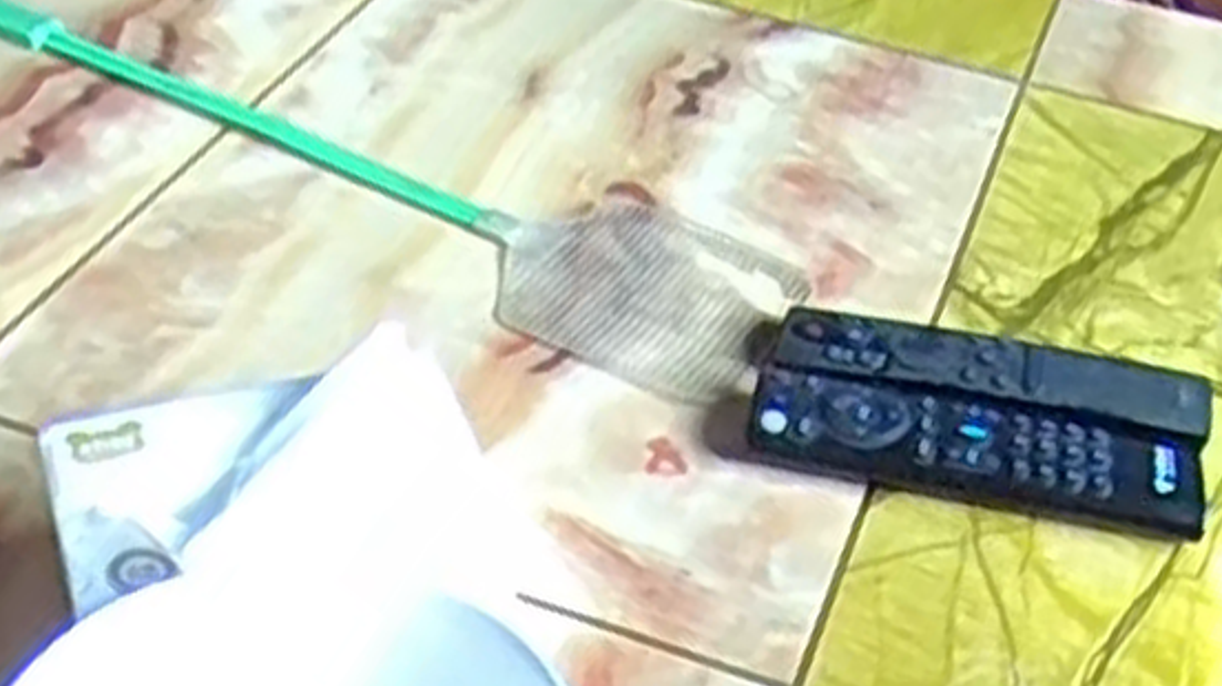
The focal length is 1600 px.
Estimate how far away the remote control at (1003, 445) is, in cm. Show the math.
Edge pixels: (749, 413), (1202, 491)
Real span parallel to the image plane ≈ 16.5 cm
Apparent span = sqrt((1202 - 749)^2 + (491 - 413)^2) = 460 px
Distance from the camera = focal length * real span / apparent span = 1600 * 16.5 / 460 = 57.4 cm
